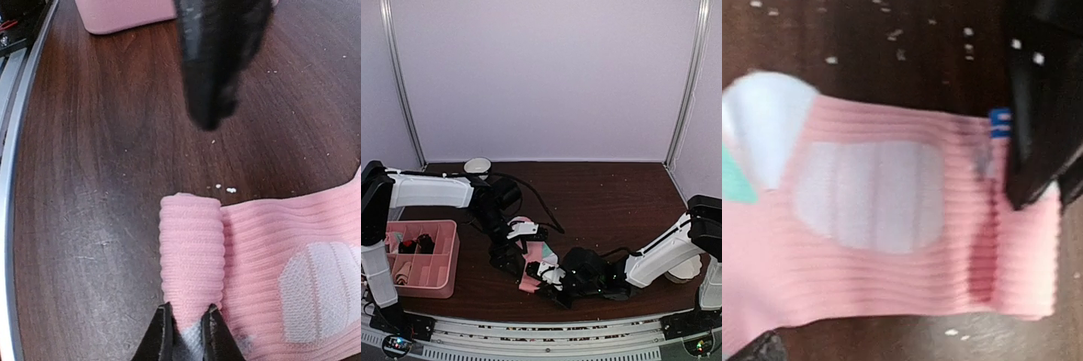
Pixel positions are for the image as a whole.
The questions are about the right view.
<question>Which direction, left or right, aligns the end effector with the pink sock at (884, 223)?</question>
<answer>left</answer>
